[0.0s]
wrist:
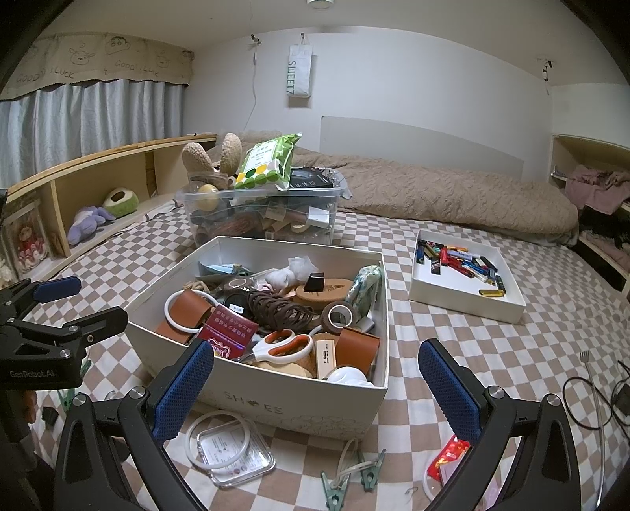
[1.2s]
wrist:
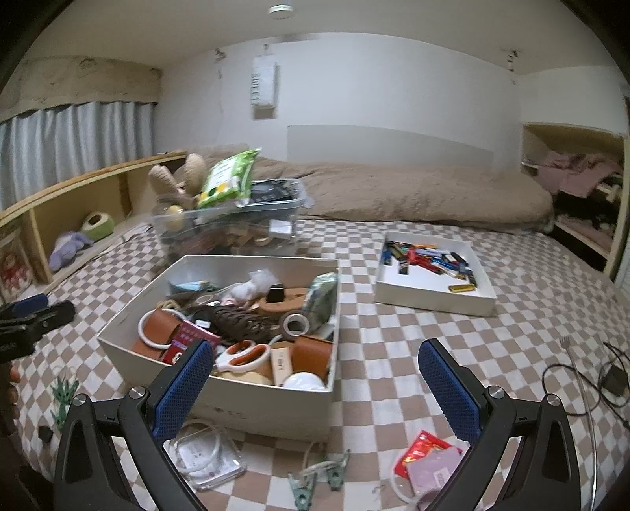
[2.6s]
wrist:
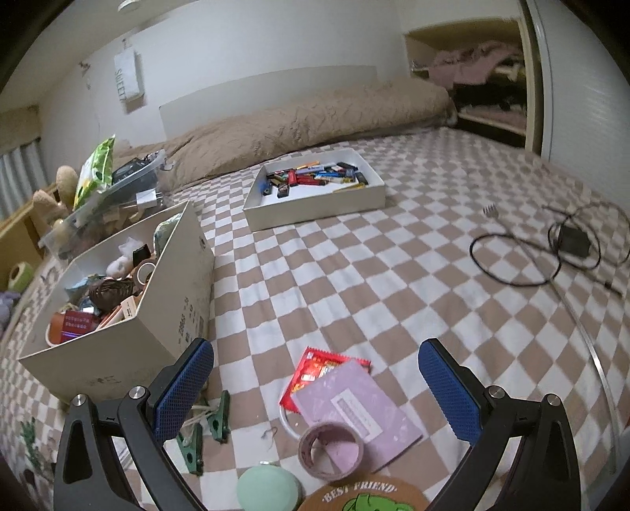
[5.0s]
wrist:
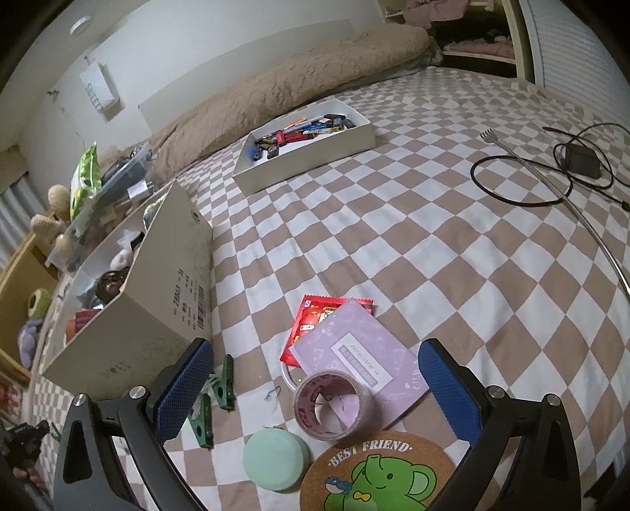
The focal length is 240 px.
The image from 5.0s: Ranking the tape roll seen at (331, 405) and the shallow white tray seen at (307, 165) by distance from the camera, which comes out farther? The shallow white tray sits farther back.
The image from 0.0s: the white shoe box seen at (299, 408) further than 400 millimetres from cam No
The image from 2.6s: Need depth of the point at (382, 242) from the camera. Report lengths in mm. Somewhere near 350 millimetres.
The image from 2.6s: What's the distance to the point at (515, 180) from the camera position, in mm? It's 452 millimetres away.
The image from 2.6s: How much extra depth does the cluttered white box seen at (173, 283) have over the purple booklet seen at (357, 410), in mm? It's 51 millimetres farther away.
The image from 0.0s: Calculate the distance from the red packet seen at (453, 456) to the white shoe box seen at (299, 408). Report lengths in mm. I'd say 186 millimetres.
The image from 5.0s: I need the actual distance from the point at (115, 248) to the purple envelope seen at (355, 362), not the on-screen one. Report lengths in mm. Around 452 millimetres, point to point.
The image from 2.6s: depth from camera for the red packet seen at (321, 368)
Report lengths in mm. 205 millimetres.
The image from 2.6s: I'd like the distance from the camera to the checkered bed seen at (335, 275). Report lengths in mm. 312 millimetres.
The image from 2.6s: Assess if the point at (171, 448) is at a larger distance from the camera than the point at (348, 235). No
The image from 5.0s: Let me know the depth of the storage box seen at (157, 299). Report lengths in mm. Estimated at 176 millimetres.
